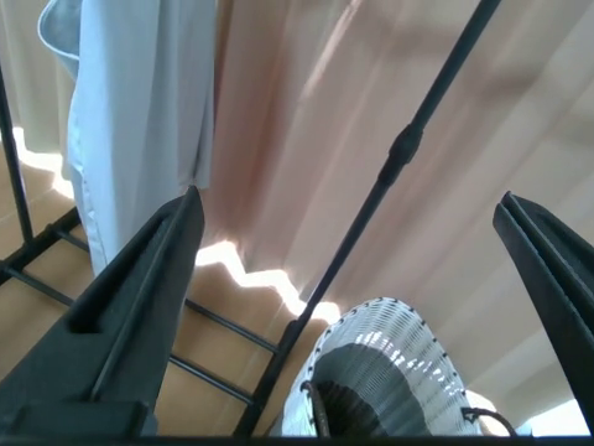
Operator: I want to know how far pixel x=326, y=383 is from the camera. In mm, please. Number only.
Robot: 942
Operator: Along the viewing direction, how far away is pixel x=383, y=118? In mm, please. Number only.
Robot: 759
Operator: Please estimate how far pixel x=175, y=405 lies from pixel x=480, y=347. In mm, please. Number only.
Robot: 817
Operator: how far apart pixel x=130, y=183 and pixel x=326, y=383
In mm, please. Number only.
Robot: 643
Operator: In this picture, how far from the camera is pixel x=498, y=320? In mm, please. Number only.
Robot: 1001
